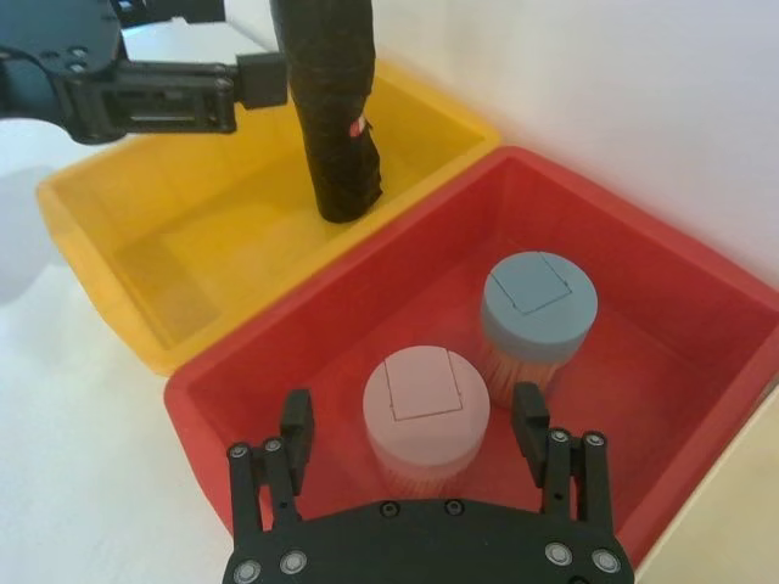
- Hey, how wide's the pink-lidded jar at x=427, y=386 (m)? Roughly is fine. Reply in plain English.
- The physical width of the pink-lidded jar at x=427, y=386 comes out to 0.05 m.
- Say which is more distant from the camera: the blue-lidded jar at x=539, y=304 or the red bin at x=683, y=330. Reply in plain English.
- For the blue-lidded jar at x=539, y=304 versus the red bin at x=683, y=330, the deeper object is the red bin.
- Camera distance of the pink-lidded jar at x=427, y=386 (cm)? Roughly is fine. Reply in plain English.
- From the lens, the pink-lidded jar at x=427, y=386 is about 19 cm away.
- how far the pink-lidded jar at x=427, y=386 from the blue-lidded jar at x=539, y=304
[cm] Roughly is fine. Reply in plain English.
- The distance of the pink-lidded jar at x=427, y=386 from the blue-lidded jar at x=539, y=304 is about 6 cm.
